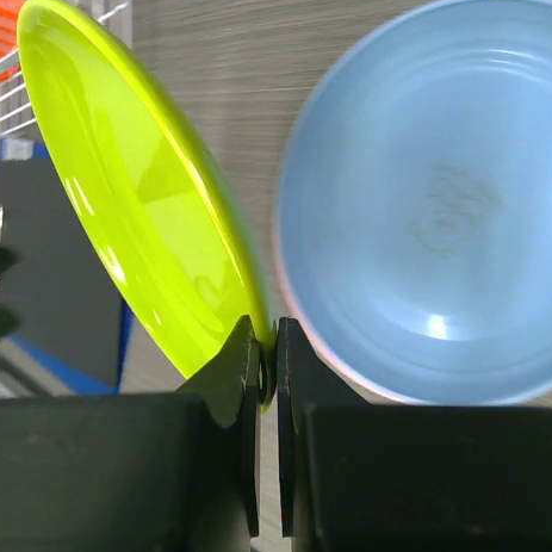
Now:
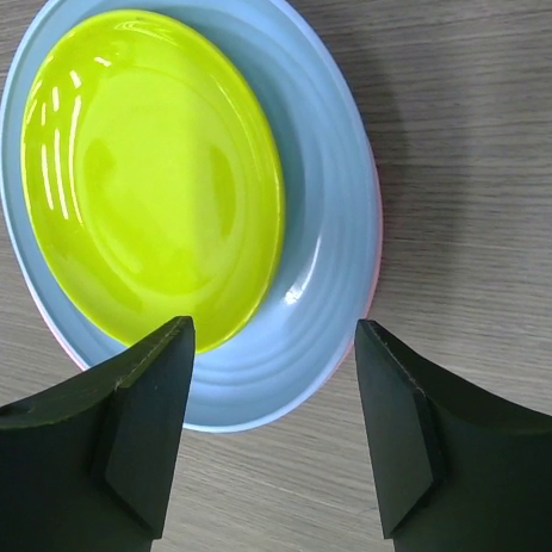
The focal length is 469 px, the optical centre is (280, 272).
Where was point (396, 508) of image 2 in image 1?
on the gripper
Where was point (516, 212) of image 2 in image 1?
out of view
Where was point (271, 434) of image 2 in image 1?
hidden
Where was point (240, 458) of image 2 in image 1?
hidden
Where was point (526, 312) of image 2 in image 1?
out of view
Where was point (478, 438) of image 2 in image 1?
on the gripper
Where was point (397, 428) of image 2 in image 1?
on the gripper
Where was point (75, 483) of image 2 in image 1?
on the gripper
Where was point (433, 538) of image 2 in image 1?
on the gripper
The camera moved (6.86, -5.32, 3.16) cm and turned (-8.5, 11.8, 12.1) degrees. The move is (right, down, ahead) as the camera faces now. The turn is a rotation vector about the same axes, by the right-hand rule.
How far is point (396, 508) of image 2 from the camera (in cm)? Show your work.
In image 1: it moves with the camera, so can't triangulate
Depth by eye ~ 9.7 cm
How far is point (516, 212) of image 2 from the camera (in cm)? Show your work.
In image 1: out of view, so can't triangulate
Depth by eye ~ 17.3 cm
